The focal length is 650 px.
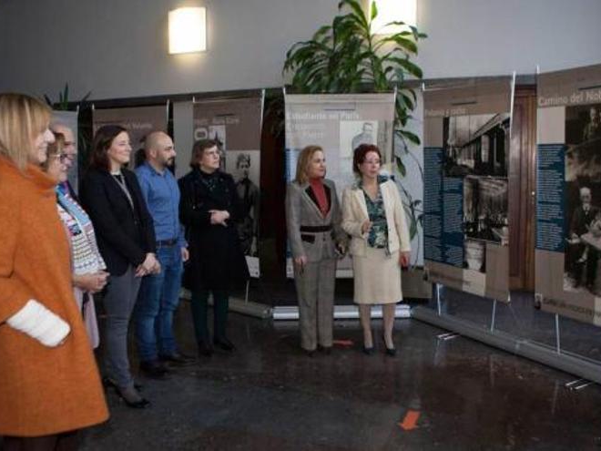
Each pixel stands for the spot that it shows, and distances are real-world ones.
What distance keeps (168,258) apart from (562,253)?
98.3 inches

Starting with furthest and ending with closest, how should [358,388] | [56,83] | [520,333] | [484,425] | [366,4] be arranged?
1. [56,83]
2. [366,4]
3. [520,333]
4. [358,388]
5. [484,425]

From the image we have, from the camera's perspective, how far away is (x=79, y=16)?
325 inches

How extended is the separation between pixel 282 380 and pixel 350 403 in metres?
0.60

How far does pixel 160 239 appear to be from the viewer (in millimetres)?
4151

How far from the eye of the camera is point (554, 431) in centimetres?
332

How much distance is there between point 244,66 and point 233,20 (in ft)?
1.70

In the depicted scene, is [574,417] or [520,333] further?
[520,333]

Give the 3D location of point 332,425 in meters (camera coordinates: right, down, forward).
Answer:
(0.17, 1.06, 3.46)

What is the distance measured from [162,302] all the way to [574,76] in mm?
2977

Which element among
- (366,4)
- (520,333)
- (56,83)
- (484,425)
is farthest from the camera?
(56,83)

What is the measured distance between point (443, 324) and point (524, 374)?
1.22 metres

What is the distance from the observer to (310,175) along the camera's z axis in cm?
468

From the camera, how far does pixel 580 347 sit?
4.83 m

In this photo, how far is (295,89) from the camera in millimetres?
6032

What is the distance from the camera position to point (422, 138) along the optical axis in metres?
5.38

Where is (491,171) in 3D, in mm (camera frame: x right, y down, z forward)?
(1373, -387, 4632)

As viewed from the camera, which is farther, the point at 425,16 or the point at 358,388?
the point at 425,16

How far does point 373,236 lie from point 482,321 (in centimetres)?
173

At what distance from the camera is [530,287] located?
21.5 ft

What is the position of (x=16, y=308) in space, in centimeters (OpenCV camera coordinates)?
(-76, 22, 181)

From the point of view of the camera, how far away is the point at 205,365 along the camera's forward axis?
180 inches

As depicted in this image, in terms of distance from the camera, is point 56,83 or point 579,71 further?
point 56,83
